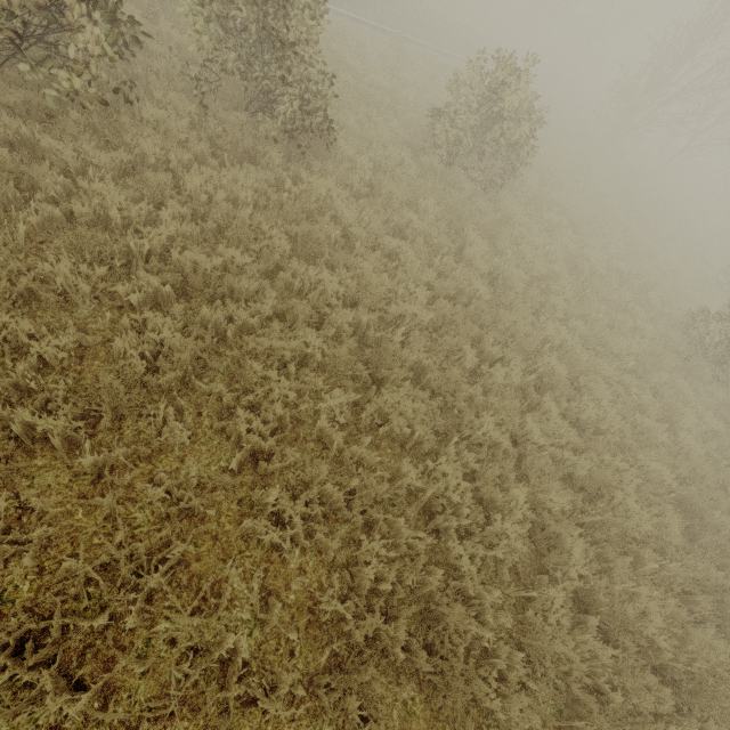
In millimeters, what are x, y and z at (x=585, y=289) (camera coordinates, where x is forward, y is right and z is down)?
(10297, 6226, -2140)

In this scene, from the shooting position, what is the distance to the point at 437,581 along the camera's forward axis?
152 inches

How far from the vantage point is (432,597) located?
3.96 meters

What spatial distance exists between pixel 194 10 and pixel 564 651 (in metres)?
9.75

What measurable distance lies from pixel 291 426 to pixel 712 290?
19.1m

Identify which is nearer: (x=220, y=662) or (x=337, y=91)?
(x=220, y=662)

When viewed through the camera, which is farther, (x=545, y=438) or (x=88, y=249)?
(x=545, y=438)

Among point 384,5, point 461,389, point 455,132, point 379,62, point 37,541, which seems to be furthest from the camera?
point 384,5

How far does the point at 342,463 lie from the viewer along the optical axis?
449cm

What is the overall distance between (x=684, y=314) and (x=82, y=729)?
15420 mm

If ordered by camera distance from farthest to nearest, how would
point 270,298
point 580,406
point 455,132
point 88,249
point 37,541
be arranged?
point 455,132
point 580,406
point 270,298
point 88,249
point 37,541

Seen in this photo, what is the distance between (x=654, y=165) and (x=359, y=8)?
80.2 feet

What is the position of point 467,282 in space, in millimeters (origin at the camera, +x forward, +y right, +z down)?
(7223, 2020, -1636)

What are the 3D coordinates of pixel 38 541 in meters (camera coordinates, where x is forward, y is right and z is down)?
(2.91, -2.60, 1.40)

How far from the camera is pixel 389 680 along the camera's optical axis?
138 inches

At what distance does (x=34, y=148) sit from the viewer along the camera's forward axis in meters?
4.90

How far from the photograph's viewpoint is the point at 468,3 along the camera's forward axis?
105 feet

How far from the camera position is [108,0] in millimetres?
4691

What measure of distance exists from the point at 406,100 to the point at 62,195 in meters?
10.6

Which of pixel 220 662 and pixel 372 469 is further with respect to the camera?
pixel 372 469

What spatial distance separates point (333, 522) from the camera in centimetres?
407

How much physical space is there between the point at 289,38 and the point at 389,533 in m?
7.31

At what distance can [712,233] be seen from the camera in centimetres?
2250
